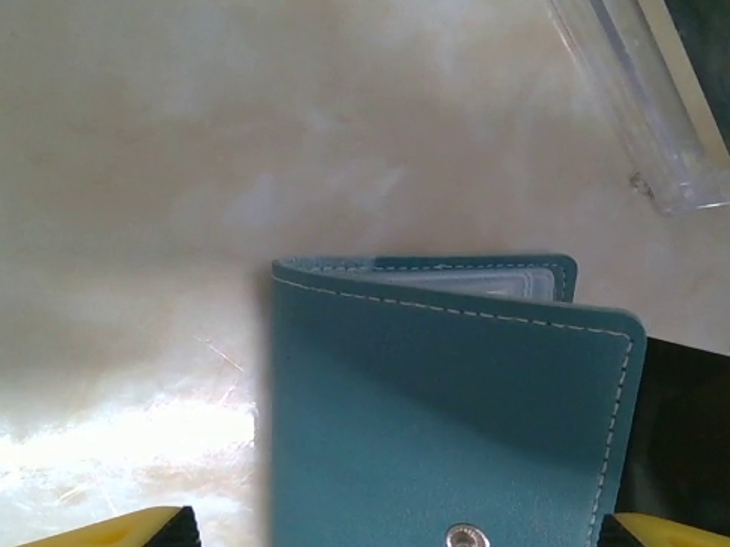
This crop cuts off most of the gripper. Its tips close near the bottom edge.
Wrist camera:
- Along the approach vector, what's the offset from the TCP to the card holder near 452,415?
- 24 millimeters
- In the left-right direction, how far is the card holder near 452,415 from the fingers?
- Right: 10 millimeters
